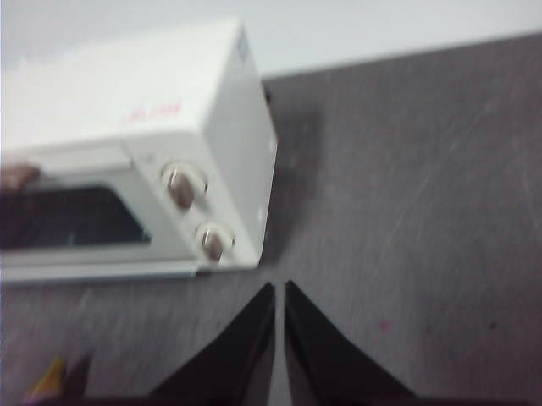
(1) What's the depth of the oven at pixel (x=153, y=161) in this frame? (Unit: millimeters) Roughly is fine. Tell me briefly.
Solution: Somewhere near 289 mm.
(2) Estimate how far from the lens the spot at pixel (x=439, y=353) is. (Unit: millimeters) Roughly is fine. Tell me briefly.
Solution: 322 mm.
(3) Which is closest to the camera between the spot at pixel (x=189, y=317) and the spot at pixel (x=344, y=134)? Answer in a sentence.
Solution: The spot at pixel (x=189, y=317) is closer.
(4) How distant is the spot at pixel (x=462, y=261) from the oven at pixel (x=153, y=161)? (Unit: millimeters) Roughly is fine. Tell me briefly.
Solution: Somewhere around 302 mm.
(5) What's the camera depth reading for the spot at pixel (x=307, y=103)? (Unit: millimeters) Roughly is fine. Answer in a sentence.
Solution: Its depth is about 633 mm.
(6) What is the depth value of the spot at pixel (x=39, y=285)? (Unit: millimeters) Roughly is fine. Tell me briefly.
Solution: Looks like 461 mm.
(7) Give me the range from the camera to the spot at pixel (x=65, y=259). (Unit: millimeters) Roughly is fine. Answer in a sentence.
Solution: The camera is 414 mm from the spot at pixel (x=65, y=259).
(8) Camera distance of the spot at pixel (x=462, y=261)? (Unit: millimeters) Roughly is fine. Tell me briefly.
Solution: Somewhere near 376 mm.
